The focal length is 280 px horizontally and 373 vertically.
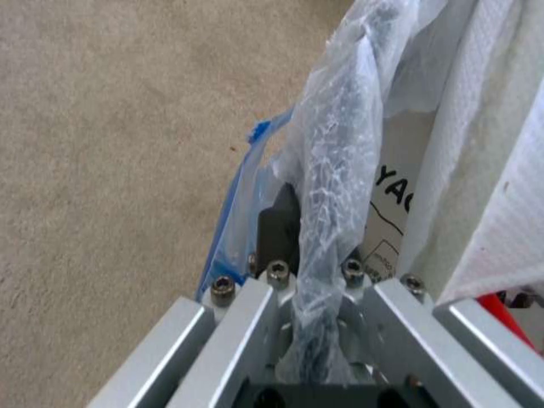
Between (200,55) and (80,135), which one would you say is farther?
(200,55)

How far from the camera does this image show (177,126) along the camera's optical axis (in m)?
0.448

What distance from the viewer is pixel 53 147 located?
0.370 metres

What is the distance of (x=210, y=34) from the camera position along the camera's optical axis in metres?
0.554

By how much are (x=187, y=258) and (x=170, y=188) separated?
0.085 m

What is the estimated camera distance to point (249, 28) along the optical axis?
23.83 inches

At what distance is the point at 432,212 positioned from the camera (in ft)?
0.456

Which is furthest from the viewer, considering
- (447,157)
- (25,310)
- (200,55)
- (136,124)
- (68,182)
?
(200,55)

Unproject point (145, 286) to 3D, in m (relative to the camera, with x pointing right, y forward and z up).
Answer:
(-0.159, 0.345, -0.076)

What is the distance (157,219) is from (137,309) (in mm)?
94

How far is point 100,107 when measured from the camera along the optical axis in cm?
41.5

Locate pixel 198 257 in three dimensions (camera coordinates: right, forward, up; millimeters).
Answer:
(-101, 379, -53)

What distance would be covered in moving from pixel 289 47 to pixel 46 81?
45.4 centimetres

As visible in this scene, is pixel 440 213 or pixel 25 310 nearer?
pixel 440 213

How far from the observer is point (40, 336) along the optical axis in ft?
0.958

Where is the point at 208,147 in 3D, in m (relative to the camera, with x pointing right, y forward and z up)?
(-0.104, 0.453, 0.071)

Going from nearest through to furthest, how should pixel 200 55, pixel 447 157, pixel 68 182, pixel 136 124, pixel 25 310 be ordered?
pixel 447 157 < pixel 25 310 < pixel 68 182 < pixel 136 124 < pixel 200 55

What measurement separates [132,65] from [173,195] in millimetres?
201

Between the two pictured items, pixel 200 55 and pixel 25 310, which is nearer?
pixel 25 310

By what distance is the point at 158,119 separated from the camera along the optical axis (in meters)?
0.440

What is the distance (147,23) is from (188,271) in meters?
0.371

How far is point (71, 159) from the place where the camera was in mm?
372

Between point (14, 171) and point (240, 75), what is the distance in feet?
1.198
